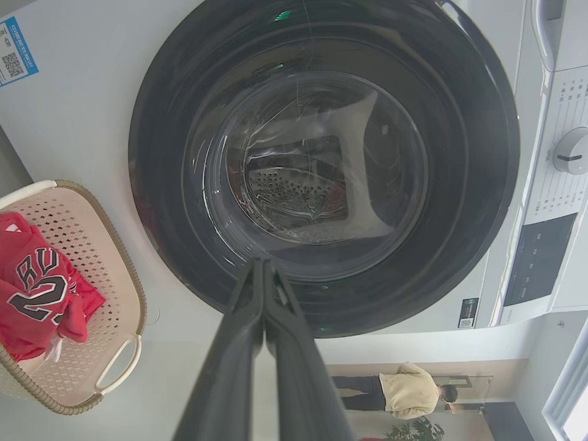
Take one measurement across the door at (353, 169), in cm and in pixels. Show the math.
Actual size ~ 44.0 cm
Edge pixels: (129, 169), (517, 169)
Size in the image = 517 - 129 = 388 px
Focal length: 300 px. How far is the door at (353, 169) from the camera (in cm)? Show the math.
Depth = focal length * actual size / size in the image = 300 * 44.0 / 388 = 34.0 cm
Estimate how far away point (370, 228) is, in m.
0.418
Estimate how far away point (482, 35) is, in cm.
25.9
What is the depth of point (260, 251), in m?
0.459
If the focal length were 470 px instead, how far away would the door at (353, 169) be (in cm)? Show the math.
Depth = focal length * actual size / size in the image = 470 * 44.0 / 388 = 53.3 cm
